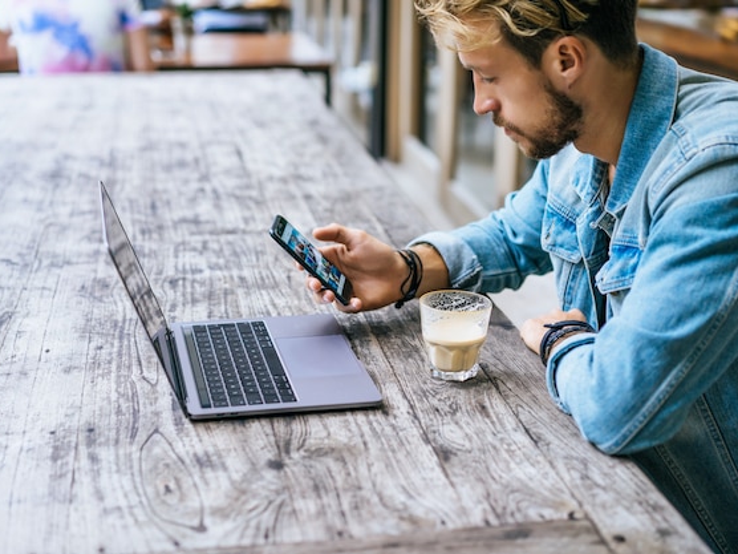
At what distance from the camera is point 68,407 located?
1.30 meters

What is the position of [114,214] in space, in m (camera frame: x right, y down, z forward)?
(-0.32, -0.08, 1.33)

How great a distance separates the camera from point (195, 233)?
204 centimetres

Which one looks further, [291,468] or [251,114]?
[251,114]

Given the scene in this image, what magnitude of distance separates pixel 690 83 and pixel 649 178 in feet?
0.63

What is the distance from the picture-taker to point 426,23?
1.44 metres

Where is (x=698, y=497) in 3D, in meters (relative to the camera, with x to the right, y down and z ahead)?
(0.43, 0.29, 1.38)

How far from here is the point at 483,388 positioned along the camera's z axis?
1.36 meters

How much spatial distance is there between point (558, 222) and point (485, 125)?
2989 mm

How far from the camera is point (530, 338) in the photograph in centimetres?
148

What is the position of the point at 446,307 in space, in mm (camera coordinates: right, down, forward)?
(105, 41, 1435)

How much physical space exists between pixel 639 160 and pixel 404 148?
4318mm

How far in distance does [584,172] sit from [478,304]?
0.28m

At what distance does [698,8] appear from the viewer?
2.98m

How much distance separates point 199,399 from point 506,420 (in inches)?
14.7

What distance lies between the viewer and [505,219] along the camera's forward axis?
1.78 m

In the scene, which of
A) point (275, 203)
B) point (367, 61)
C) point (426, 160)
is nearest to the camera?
point (275, 203)

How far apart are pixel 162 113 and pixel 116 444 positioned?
200 cm

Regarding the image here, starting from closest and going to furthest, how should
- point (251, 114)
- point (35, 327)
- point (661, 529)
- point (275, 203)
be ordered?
point (661, 529)
point (35, 327)
point (275, 203)
point (251, 114)

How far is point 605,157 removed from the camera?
144 cm

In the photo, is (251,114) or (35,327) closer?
(35,327)

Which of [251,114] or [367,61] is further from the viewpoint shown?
[367,61]

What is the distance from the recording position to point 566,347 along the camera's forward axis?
133 centimetres
